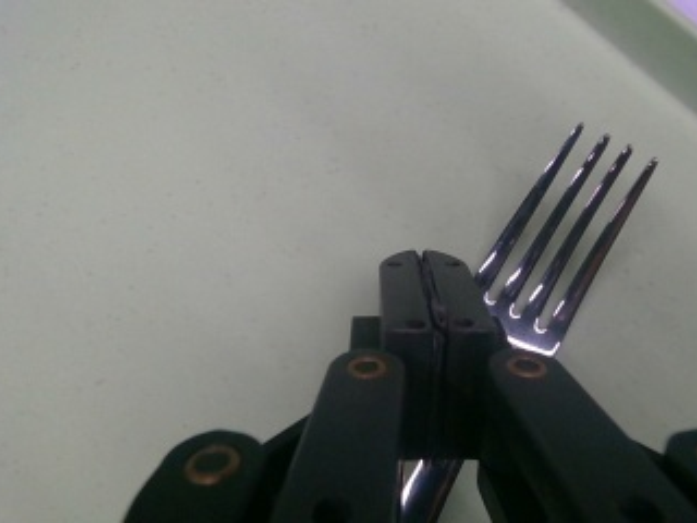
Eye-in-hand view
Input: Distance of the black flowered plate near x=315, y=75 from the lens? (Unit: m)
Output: No black flowered plate visible
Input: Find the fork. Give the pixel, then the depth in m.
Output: x=530, y=336, 0.100 m
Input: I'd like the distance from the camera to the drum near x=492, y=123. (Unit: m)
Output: Not visible
